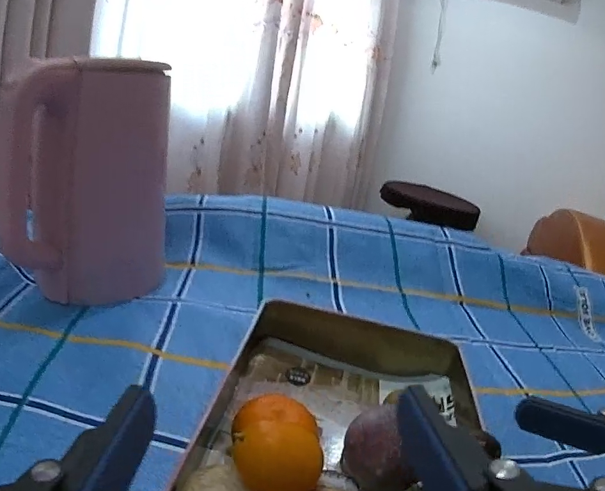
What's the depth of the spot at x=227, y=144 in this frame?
1.40 meters

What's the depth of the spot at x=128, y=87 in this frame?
0.27 meters

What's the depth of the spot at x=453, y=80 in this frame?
2.34 meters

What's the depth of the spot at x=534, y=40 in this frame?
2.00 meters

